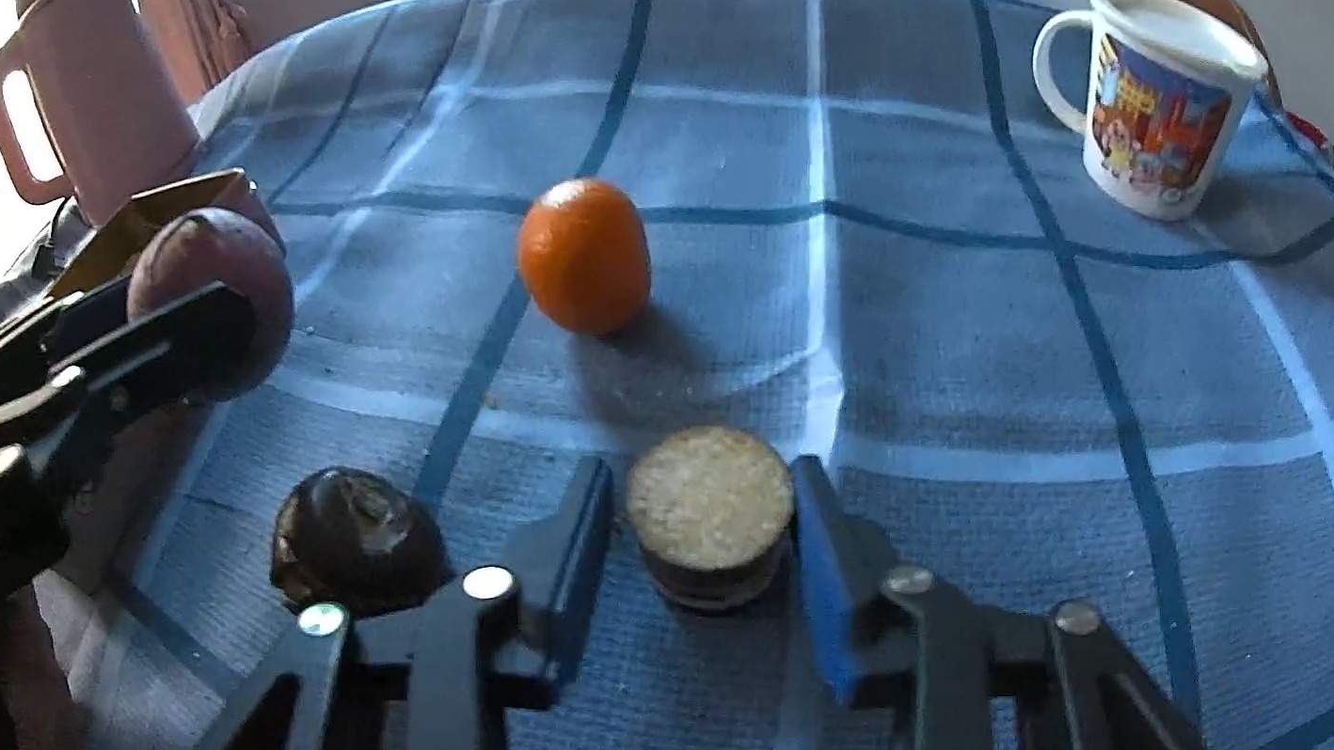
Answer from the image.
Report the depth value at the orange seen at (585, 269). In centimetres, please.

15.7

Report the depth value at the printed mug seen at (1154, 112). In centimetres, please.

18.0

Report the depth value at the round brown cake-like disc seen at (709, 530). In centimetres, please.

10.5

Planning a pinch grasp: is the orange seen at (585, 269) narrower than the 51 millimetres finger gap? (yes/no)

Yes

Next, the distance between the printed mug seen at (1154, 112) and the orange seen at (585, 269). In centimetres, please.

24.8

